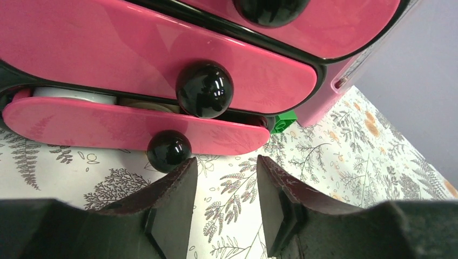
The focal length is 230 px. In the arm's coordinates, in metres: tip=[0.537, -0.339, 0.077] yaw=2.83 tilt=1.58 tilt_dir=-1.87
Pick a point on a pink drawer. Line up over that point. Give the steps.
Pink drawer: at (105, 44)
Spot straight below the gripper: (191, 196)
Gap right in the picture ≈ -0.081 m
Gap up in the picture ≈ 0.012 m
Picture right, in the arm's axes = (cos(yaw), sin(yaw)) = (cos(2.83), sin(2.83)) = (-0.952, 0.307)
Picture up, in the arm's axes = (-sin(yaw), cos(yaw)) = (-0.307, -0.952)
Move = gap right · picture right + gap up · picture up = -0.081 · (-0.952, 0.307) + 0.012 · (-0.307, -0.952) = (0.073, -0.036) m
Goal = tip + move = (0.537, -0.339) + (0.073, -0.036) = (0.610, -0.375) m
Distance to move = √(0.073² + (-0.036)²) = 0.081 m
Lined up to begin with (within 0.02 m)? 0.081 ≥ 0.02, so no
